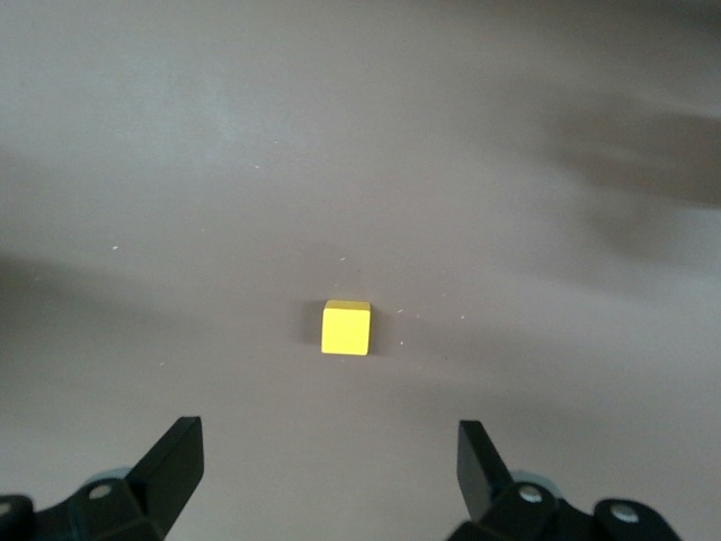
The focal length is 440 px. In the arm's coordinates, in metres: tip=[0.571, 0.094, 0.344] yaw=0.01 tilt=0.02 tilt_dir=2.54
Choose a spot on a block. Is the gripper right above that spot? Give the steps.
Block: pixel (346, 318)
Going straight down, the gripper lands at: (356, 293)
Error right in the picture: about -0.010 m
Error up in the picture: about -0.019 m
Picture right, in the arm's axes = (cos(yaw), sin(yaw)) = (cos(0.01), sin(0.01)) = (1.000, 0.010)
Picture up, in the arm's axes = (-sin(yaw), cos(yaw)) = (-0.010, 1.000)
Move = error right * picture right + error up * picture up = -0.010 * (1.000, 0.010) + (-0.019) * (-0.010, 1.000) = (-0.010, -0.019) m
Target = tip + move = (0.571, 0.094) + (-0.010, -0.019) = (0.561, 0.075) m
Distance to move = sqrt((-0.010)^2 + (-0.019)^2) = 0.021 m
Lined up (within 0.02 m)? 0.021 >= 0.02, so no
